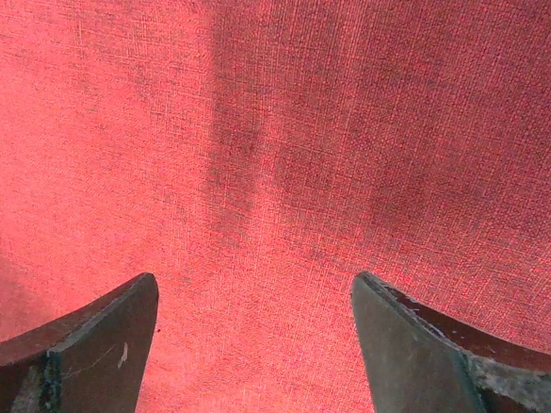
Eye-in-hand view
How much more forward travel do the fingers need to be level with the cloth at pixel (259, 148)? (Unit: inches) 2.0
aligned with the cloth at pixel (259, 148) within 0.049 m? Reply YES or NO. YES
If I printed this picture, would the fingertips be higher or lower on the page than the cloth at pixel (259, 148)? lower
